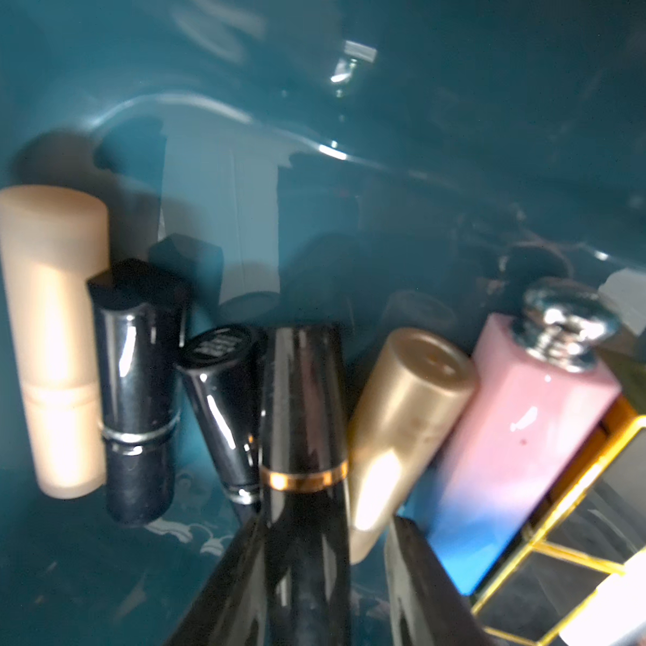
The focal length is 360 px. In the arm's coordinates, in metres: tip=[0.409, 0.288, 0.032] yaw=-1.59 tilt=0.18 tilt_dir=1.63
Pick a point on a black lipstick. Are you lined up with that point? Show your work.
Black lipstick: at (304, 403)
Going straight down, the gripper lands at: (329, 530)
Error right in the image ≈ -0.005 m
Error up in the image ≈ 0.042 m
Image right, in the arm's axes = (cos(yaw), sin(yaw)) = (cos(-1.59), sin(-1.59)) = (-0.019, -1.000)
Image up, in the arm's axes = (-sin(yaw), cos(yaw)) = (1.000, -0.019)
Move = error right × image right + error up × image up = -0.005 × (-0.019, -1.000) + 0.042 × (1.000, -0.019) = (0.042, 0.004) m
New position = tip + move = (0.409, 0.288) + (0.042, 0.004) = (0.451, 0.292) m
Length of the move = √(0.042² + 0.004²) = 0.042 m
Lined up (within 0.02 m)? 0.042 ≥ 0.02, so no
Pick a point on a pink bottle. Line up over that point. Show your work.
Pink bottle: at (519, 425)
Going straight down, the gripper lands at: (329, 530)
Error right in the image ≈ 0.036 m
Error up in the image ≈ 0.041 m
Image right, in the arm's axes = (cos(yaw), sin(yaw)) = (cos(-1.59), sin(-1.59)) = (-0.019, -1.000)
Image up, in the arm's axes = (-sin(yaw), cos(yaw)) = (1.000, -0.019)
Move = error right × image right + error up × image up = 0.036 × (-0.019, -1.000) + 0.041 × (1.000, -0.019) = (0.040, -0.037) m
New position = tip + move = (0.409, 0.288) + (0.040, -0.037) = (0.449, 0.251) m
Length of the move = √(0.040² + (-0.037)²) = 0.054 m
Lined up before moving (within 0.02 m)? 0.054 ≥ 0.02, so no
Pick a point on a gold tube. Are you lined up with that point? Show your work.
Gold tube: at (402, 425)
Going straight down, the gripper lands at: (329, 530)
Error right in the image ≈ 0.015 m
Error up in the image ≈ 0.036 m
Image right, in the arm's axes = (cos(yaw), sin(yaw)) = (cos(-1.59), sin(-1.59)) = (-0.019, -1.000)
Image up, in the arm's axes = (-sin(yaw), cos(yaw)) = (1.000, -0.019)
Move = error right × image right + error up × image up = 0.015 × (-0.019, -1.000) + 0.036 × (1.000, -0.019) = (0.036, -0.016) m
New position = tip + move = (0.409, 0.288) + (0.036, -0.016) = (0.445, 0.272) m
Length of the move = √(0.036² + (-0.016)²) = 0.039 m
Lined up (within 0.02 m)? 0.039 ≥ 0.02, so no
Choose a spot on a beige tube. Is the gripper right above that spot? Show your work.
Beige tube: at (53, 336)
Going straight down, the gripper lands at: (329, 530)
Error right in the image ≈ -0.065 m
Error up in the image ≈ 0.048 m
Image right, in the arm's axes = (cos(yaw), sin(yaw)) = (cos(-1.59), sin(-1.59)) = (-0.019, -1.000)
Image up, in the arm's axes = (-sin(yaw), cos(yaw)) = (1.000, -0.019)
Move = error right × image right + error up × image up = -0.065 × (-0.019, -1.000) + 0.048 × (1.000, -0.019) = (0.049, 0.064) m
New position = tip + move = (0.409, 0.288) + (0.049, 0.064) = (0.458, 0.352) m
Length of the move = √(0.049² + 0.064²) = 0.081 m
Lined up (within 0.02 m)? 0.081 ≥ 0.02, so no
